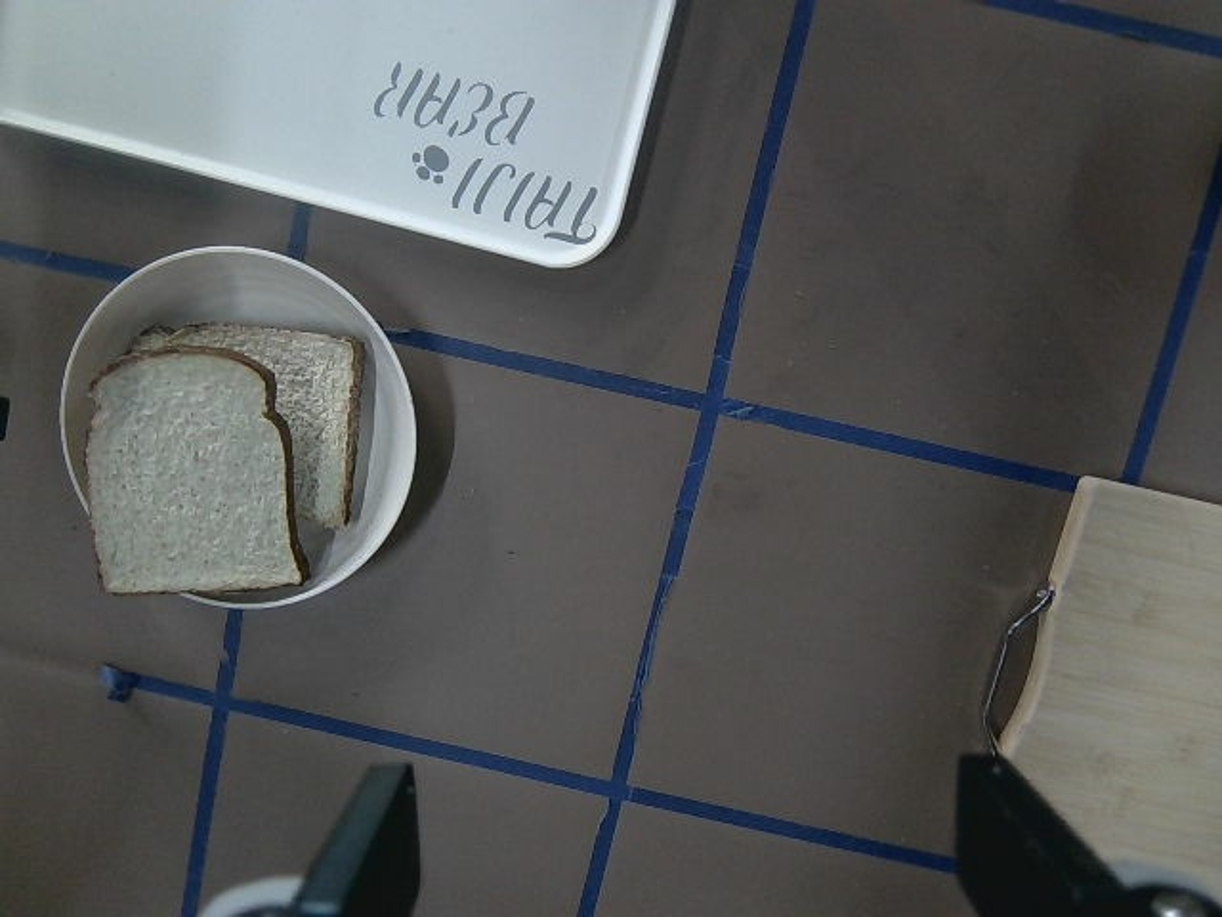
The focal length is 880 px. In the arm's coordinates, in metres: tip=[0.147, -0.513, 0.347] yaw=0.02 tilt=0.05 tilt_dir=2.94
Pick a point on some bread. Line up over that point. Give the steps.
Bread: at (188, 453)
Going straight down, the gripper lands at: (665, 509)
Error right in the image ~ -0.253 m
Error up in the image ~ 0.039 m
Image right, in the arm's axes = (cos(yaw), sin(yaw)) = (cos(0.02), sin(0.02)) = (1.000, 0.020)
Image up, in the arm's axes = (-sin(yaw), cos(yaw)) = (-0.020, 1.000)
Move = error right * image right + error up * image up = -0.253 * (1.000, 0.020) + 0.039 * (-0.020, 1.000) = (-0.254, 0.034) m
New position = tip + move = (0.147, -0.513) + (-0.254, 0.034) = (-0.107, -0.479) m
Length of the move = sqrt((-0.254)**2 + 0.034**2) = 0.256 m
Lined up before the move (within 0.02 m)? 0.256 >= 0.02, so no
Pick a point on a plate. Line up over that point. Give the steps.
Plate: at (201, 285)
Going straight down, the gripper lands at: (665, 509)
Error right in the image ~ -0.254 m
Error up in the image ~ 0.130 m
Image right, in the arm's axes = (cos(yaw), sin(yaw)) = (cos(0.02), sin(0.02)) = (1.000, 0.020)
Image up, in the arm's axes = (-sin(yaw), cos(yaw)) = (-0.020, 1.000)
Move = error right * image right + error up * image up = -0.254 * (1.000, 0.020) + 0.130 * (-0.020, 1.000) = (-0.257, 0.125) m
New position = tip + move = (0.147, -0.513) + (-0.257, 0.125) = (-0.110, -0.388) m
Length of the move = sqrt((-0.257)**2 + 0.125**2) = 0.286 m
Lined up before the move (within 0.02 m)? 0.286 >= 0.02, so no
